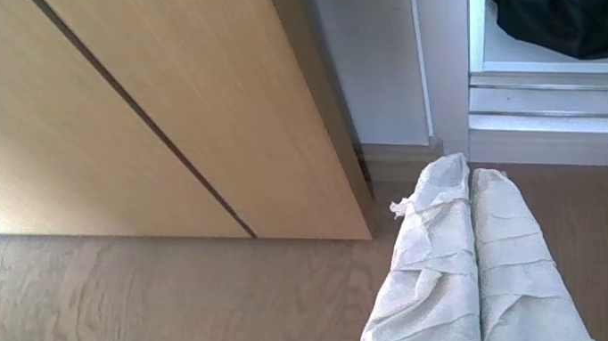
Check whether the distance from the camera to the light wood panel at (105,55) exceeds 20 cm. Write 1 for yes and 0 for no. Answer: 1
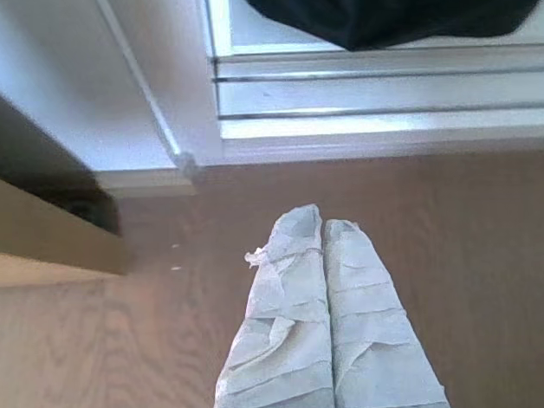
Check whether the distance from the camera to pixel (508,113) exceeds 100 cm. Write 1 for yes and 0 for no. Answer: 0
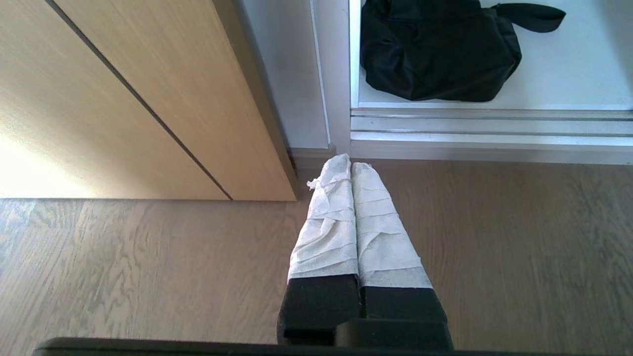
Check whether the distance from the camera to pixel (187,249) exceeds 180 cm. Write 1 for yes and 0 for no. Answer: 0
